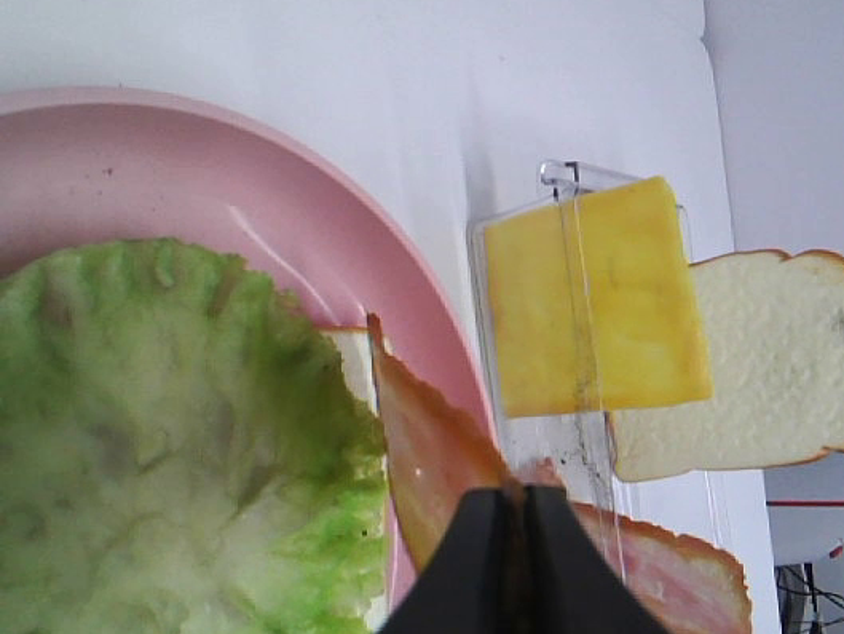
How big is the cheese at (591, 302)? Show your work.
Actual size ≈ 7.7 cm
Endpoints: (572, 201), (611, 408)
Size in the image = sqrt((611 - 572)^2 + (408 - 201)^2) = 211 px
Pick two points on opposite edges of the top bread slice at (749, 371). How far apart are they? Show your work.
Actual size ≈ 10.1 cm
Endpoints: (737, 253), (760, 467)
Size in the image = sqrt((760 - 737)^2 + (467 - 253)^2) = 215 px
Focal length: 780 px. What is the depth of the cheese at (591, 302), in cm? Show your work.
Depth = focal length * actual size / size in the image = 780 * 7.7 / 211 = 28.5 cm
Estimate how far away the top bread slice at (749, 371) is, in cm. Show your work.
Depth = focal length * actual size / size in the image = 780 * 10.1 / 215 = 36.6 cm
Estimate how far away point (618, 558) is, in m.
0.29
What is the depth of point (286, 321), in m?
0.19
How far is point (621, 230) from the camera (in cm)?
28.1
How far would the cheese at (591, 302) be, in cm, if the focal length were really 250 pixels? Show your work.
Depth = focal length * actual size / size in the image = 250 * 7.7 / 211 = 9.1 cm
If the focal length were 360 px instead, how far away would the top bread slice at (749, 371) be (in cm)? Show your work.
Depth = focal length * actual size / size in the image = 360 * 10.1 / 215 = 16.9 cm
